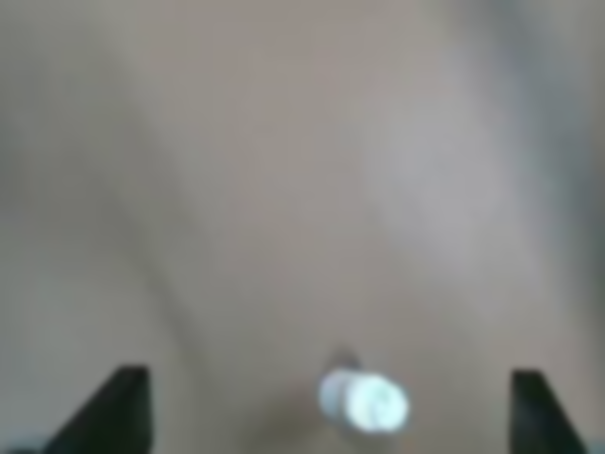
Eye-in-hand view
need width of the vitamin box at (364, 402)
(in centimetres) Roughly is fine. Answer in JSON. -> {"answer_cm": 3}
